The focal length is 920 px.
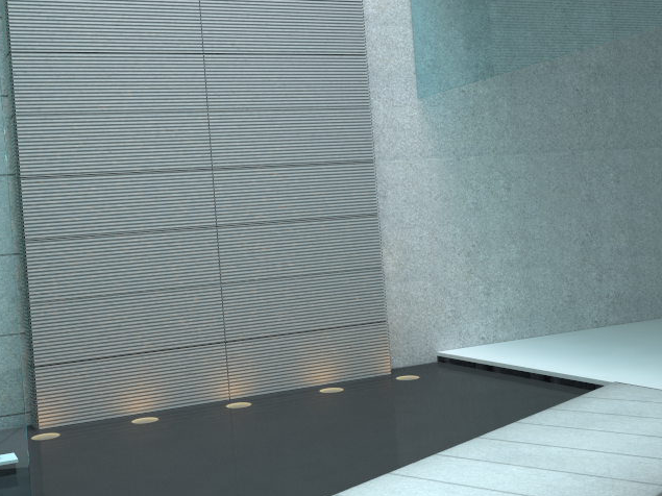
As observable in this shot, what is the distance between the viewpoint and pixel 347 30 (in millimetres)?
5298

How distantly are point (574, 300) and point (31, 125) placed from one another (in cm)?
367

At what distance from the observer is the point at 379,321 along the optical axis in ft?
17.6

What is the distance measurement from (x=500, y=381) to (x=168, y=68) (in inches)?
94.9

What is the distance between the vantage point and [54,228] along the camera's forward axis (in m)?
4.57

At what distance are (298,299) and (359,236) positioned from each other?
0.52 metres

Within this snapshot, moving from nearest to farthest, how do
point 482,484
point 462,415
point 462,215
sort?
point 482,484 → point 462,415 → point 462,215

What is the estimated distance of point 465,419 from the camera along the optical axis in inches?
161

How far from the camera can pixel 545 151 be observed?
20.1 ft

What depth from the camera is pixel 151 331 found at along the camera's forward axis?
15.7 ft

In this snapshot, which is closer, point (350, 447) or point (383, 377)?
point (350, 447)

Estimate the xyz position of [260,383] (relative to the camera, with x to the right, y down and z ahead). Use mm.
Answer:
(-385, 737, 5034)

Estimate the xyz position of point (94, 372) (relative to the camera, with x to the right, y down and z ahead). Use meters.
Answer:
(-1.19, 0.63, 4.65)

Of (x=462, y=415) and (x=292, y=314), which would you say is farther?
(x=292, y=314)

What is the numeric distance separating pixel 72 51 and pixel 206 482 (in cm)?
238

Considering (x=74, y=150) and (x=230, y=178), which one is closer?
(x=74, y=150)

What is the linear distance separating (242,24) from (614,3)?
6.45 feet

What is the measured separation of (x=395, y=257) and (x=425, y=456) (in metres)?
2.25

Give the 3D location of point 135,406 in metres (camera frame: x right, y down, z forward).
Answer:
(-1.00, 0.81, 4.73)

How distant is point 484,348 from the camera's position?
5745mm

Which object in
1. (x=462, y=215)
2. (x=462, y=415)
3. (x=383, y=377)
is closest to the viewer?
(x=462, y=415)

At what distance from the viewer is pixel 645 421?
140 inches

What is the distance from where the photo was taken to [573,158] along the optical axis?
246 inches
